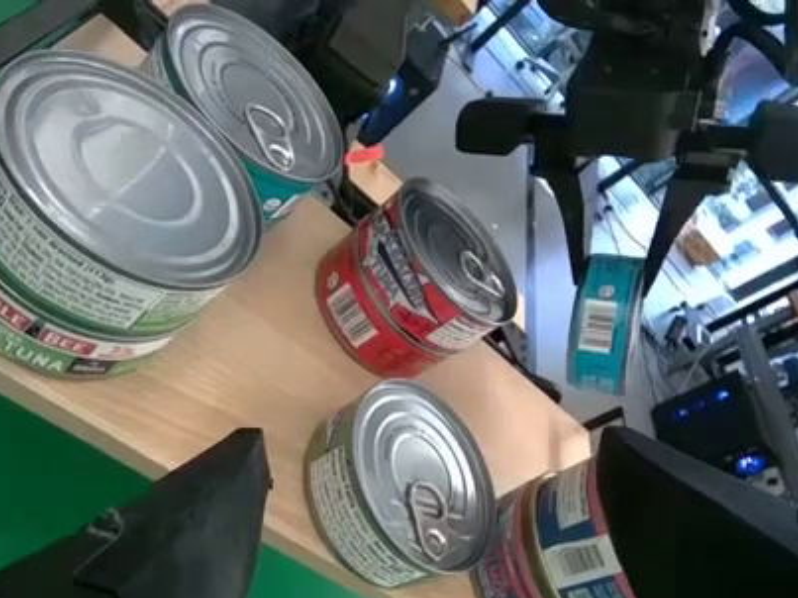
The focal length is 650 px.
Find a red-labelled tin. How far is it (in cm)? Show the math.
Location: (420, 280)
Edges: (381, 209), (488, 331)
Span in the image = √((488 − 381)² + (331 − 209)²) = 162 px
True span ≈ 7.6 cm
Distance from the camera = focal length × true span / span in the image = 650 × 7.6 / 162 = 30.5 cm
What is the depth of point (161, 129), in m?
0.208
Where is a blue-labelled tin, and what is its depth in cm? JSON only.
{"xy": [559, 565], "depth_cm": 27.6}
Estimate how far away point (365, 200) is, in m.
0.687
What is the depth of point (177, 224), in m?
0.196
